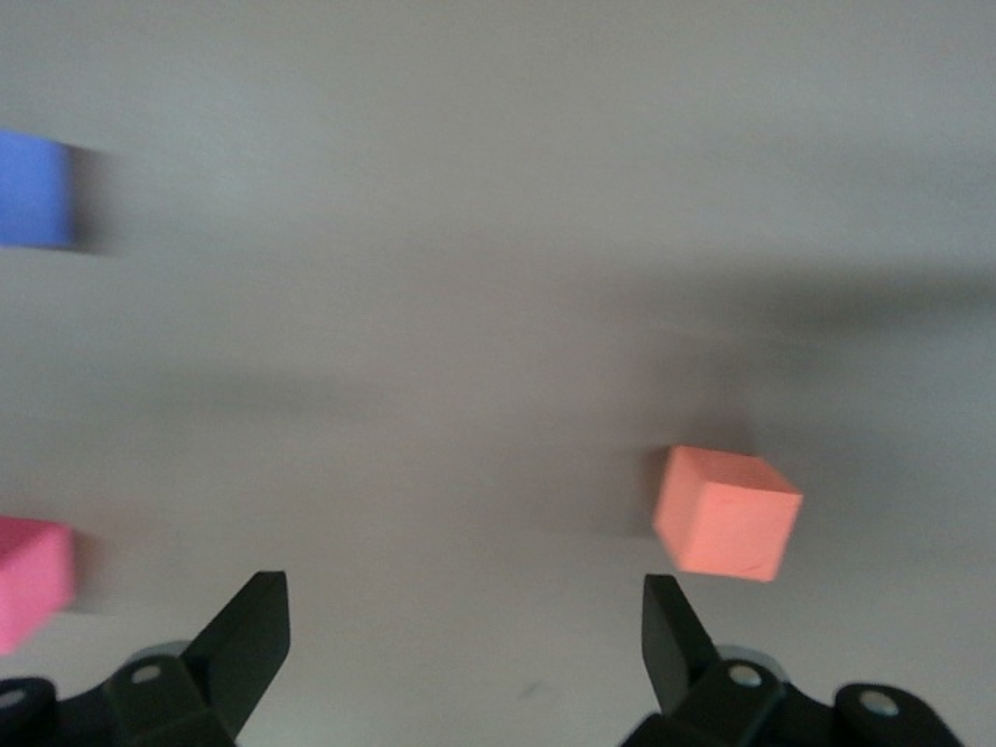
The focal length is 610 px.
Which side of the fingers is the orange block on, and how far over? 145 mm right
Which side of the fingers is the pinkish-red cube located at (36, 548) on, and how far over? 299 mm left
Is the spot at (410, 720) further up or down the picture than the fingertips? Down
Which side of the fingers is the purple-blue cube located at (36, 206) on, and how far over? 254 mm left
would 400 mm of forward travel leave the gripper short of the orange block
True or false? False
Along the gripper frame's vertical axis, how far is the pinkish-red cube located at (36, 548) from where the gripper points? 69 mm down
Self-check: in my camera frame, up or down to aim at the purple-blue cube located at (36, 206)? Up
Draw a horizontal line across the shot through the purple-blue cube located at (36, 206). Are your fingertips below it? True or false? True
